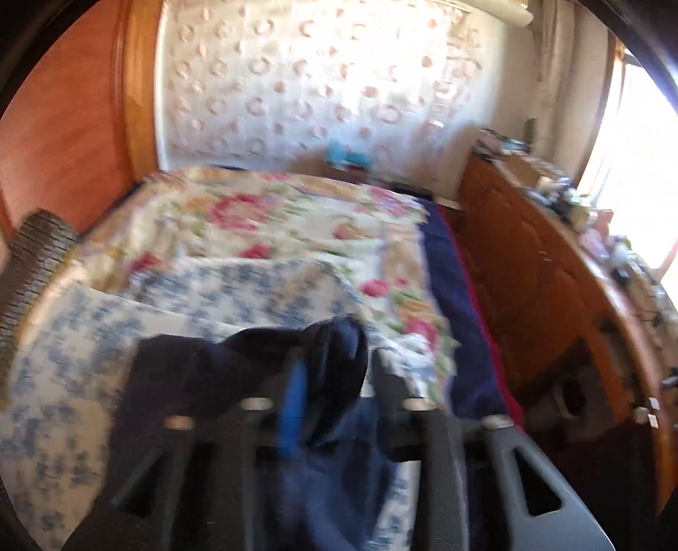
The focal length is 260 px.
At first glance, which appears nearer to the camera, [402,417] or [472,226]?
[402,417]

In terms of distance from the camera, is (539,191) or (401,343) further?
(539,191)

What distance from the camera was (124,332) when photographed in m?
0.24

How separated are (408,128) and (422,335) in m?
1.63

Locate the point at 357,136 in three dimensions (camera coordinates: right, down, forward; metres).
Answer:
(0.157, -1.124, 1.700)

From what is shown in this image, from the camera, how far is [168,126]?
5.224 ft

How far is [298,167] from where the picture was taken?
1.88 meters

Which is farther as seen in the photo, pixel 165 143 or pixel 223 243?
pixel 165 143

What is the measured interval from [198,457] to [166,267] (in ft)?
2.52

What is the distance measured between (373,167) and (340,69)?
810 mm

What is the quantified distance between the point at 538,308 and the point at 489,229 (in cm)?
67.6

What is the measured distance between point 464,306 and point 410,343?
0.27 metres

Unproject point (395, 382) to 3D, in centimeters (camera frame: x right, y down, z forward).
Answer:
(2.2, 3.4, 9.1)

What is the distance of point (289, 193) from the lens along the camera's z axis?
1.10m

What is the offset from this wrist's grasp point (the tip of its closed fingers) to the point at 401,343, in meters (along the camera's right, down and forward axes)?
(0.154, 0.091, 0.479)

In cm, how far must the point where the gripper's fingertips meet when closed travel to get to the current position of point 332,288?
43.0

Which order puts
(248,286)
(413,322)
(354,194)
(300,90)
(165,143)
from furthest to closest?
1. (165,143)
2. (300,90)
3. (354,194)
4. (413,322)
5. (248,286)

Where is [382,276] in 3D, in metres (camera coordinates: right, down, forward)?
(0.139, -0.041, 0.802)

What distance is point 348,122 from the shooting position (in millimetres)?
1634

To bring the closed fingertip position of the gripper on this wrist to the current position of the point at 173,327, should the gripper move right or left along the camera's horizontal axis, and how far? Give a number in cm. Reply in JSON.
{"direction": "left", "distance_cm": 18.5}

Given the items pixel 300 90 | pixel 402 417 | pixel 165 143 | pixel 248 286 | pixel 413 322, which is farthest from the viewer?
pixel 165 143

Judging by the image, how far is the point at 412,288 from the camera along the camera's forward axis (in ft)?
2.56

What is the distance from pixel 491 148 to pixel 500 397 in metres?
1.70

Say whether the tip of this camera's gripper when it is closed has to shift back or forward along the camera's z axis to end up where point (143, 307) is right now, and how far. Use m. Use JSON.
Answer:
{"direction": "forward", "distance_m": 0.140}

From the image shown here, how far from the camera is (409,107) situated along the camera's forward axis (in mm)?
1495

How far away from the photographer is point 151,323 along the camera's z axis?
25.5 centimetres

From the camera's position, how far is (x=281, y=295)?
1.891 ft
